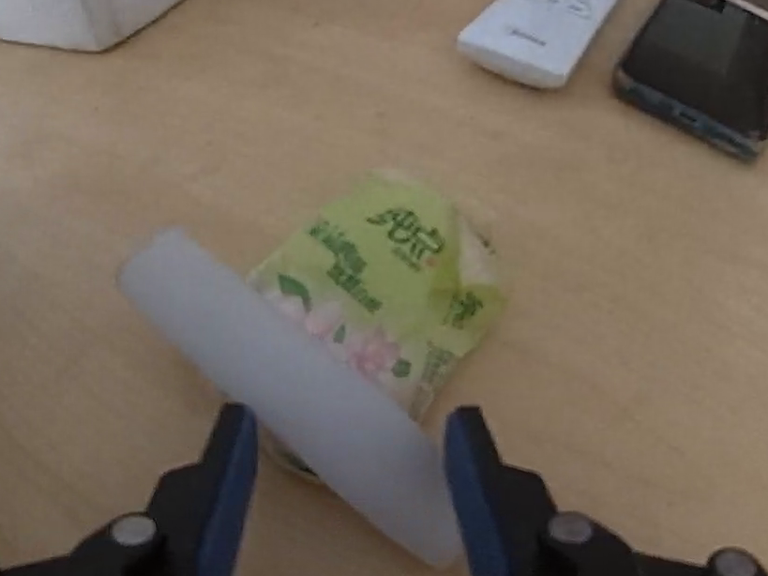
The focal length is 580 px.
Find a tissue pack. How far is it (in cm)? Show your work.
Location: (399, 281)
Edges: (316, 214), (478, 346)
Size in pixels = sqrt((478 - 316)**2 + (346 - 214)**2) = 209 px
Physical size ~ 5.2 cm
Distance = focal length * physical size / size in pixels = 580 * 5.2 / 209 = 14.4 cm
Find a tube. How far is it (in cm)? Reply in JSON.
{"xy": [286, 381], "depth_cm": 12.1}
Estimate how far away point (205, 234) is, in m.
0.182
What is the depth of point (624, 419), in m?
0.139
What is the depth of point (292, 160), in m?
0.203
